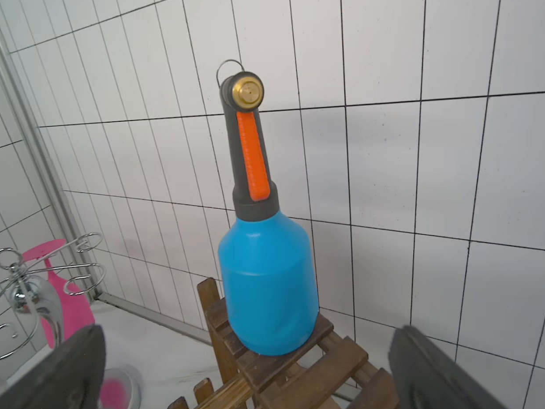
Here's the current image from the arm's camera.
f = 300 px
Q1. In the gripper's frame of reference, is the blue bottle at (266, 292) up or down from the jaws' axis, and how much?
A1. 0.113 m down

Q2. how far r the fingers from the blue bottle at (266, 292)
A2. about 0.168 m

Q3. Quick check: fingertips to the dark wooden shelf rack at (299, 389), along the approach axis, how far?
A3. about 0.092 m

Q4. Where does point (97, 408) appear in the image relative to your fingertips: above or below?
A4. below

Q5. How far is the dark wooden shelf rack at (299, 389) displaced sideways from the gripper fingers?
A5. 0.044 m to the right

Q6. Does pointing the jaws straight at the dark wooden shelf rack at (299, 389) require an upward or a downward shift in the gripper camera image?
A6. down

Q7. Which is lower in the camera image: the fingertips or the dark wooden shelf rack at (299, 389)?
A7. the dark wooden shelf rack at (299, 389)

